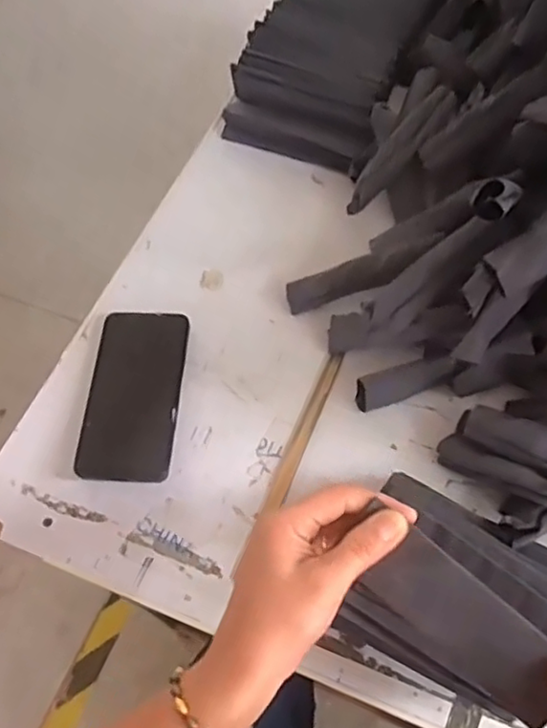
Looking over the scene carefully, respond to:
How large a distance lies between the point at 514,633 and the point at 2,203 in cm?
203.8

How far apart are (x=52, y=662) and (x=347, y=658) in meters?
0.928

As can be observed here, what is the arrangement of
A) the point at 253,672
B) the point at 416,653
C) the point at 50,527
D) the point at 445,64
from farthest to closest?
the point at 445,64
the point at 50,527
the point at 416,653
the point at 253,672

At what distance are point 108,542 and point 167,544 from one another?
4.9 cm

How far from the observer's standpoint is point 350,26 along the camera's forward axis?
30.57 inches

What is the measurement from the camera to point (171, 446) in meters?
0.560

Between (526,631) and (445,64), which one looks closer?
(526,631)

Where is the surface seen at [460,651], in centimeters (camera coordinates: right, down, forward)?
(11.0, 17.0, 36.0)

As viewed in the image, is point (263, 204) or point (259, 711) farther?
point (263, 204)

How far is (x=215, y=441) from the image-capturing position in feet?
1.855

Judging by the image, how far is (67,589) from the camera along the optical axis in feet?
4.078

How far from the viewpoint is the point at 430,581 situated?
363 mm

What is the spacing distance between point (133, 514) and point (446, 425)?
0.277 m

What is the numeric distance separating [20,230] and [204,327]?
5.285ft

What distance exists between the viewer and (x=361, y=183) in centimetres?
65.9

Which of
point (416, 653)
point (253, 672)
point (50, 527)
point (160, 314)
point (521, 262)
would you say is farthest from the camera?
point (160, 314)

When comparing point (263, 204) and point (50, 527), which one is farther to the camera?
point (263, 204)

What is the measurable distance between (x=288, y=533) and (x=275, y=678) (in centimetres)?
7.9

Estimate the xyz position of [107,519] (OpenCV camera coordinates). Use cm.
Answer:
(-13.7, 13.0, 53.7)

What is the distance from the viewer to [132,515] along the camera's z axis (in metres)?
0.535

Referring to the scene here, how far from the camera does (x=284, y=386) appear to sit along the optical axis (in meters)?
0.594

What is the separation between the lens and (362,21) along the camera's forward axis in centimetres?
77.8

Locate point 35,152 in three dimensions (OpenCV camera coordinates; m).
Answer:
(-0.713, -0.625, 2.118)
